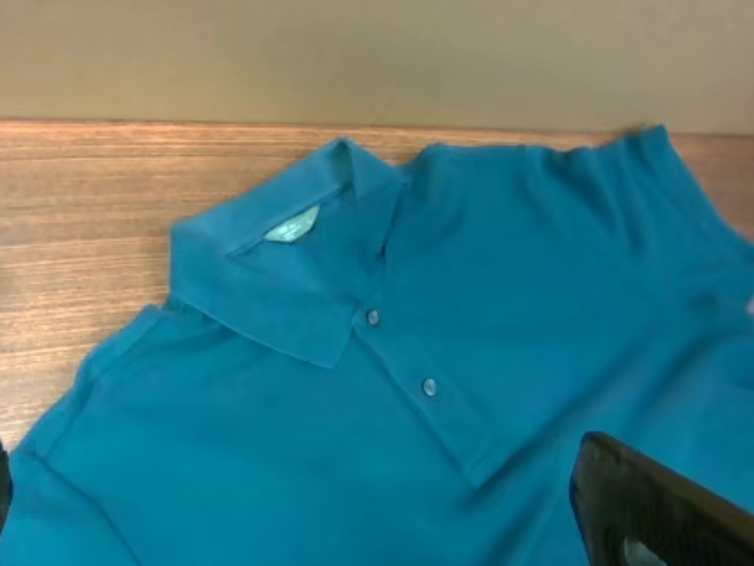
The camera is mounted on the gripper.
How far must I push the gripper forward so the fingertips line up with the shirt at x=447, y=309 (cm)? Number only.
29.4

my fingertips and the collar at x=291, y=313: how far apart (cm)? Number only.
30.1

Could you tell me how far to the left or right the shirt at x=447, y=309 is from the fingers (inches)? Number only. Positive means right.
4.4

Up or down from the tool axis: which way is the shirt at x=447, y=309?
down

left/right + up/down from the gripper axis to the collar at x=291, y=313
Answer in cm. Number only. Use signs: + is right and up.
-0.2, -13.8

